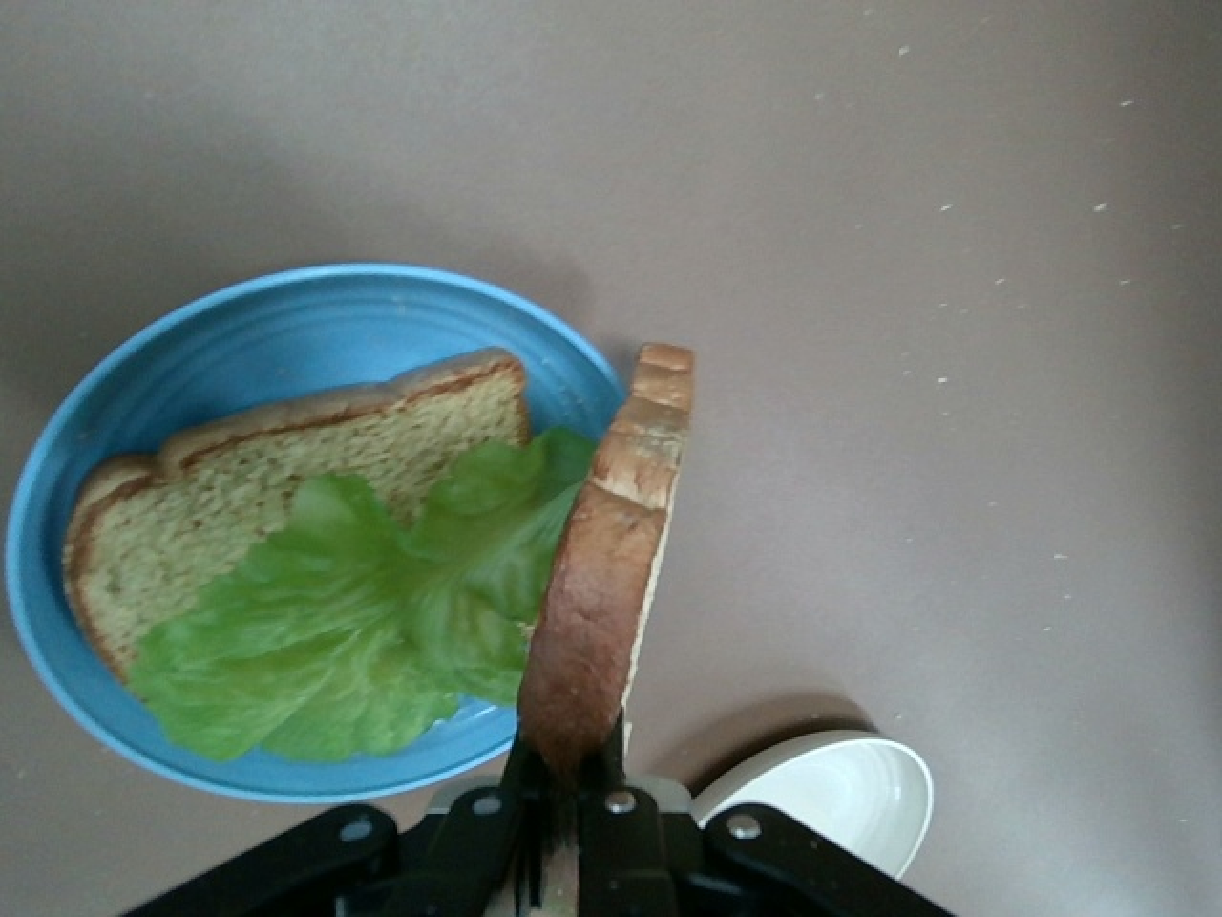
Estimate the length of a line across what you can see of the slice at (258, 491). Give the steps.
Physical size ≈ 14.6 cm
Opposite edges: (69, 595), (510, 354)
Size in pixels = √((510 - 69)² + (595 - 354)²) = 503 px
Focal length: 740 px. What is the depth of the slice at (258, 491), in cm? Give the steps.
Distance = focal length × physical size / size in pixels = 740 × 14.6 / 503 = 21.5 cm
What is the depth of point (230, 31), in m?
0.193
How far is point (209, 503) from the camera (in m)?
0.217
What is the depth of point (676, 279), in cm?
27.1
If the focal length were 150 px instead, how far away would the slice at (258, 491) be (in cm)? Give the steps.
Distance = focal length × physical size / size in pixels = 150 × 14.6 / 503 = 4.4 cm
